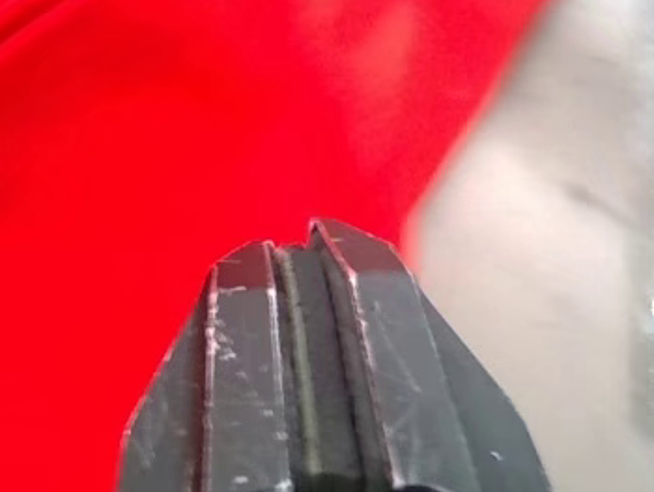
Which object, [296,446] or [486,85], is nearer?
[296,446]

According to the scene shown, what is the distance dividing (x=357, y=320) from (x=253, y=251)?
1.7 centimetres

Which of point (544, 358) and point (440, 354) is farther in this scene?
point (544, 358)

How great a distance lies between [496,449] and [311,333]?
0.062ft

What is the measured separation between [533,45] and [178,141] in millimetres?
177

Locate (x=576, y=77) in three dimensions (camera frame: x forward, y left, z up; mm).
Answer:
(279, -90, 62)

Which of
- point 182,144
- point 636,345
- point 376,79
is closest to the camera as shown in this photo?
point 182,144

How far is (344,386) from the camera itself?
0.216ft

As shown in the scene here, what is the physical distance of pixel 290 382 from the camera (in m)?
0.064

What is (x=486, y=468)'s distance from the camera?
0.197 ft

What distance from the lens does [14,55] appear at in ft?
0.379

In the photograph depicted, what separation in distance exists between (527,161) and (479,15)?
0.048 metres

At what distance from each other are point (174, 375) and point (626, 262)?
20.8cm

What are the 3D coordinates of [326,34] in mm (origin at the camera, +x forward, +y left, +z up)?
(180, 1, 52)

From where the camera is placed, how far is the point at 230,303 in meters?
0.070

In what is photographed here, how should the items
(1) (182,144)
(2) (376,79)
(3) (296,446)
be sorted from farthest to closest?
(2) (376,79), (1) (182,144), (3) (296,446)

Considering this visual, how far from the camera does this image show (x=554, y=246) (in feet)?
0.735

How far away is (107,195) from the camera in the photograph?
0.391ft

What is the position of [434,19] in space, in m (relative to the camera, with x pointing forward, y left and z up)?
(0.215, -0.030, 0.065)

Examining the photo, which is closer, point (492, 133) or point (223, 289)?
point (223, 289)

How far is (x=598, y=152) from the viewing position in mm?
265

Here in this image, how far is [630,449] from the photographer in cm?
20.4
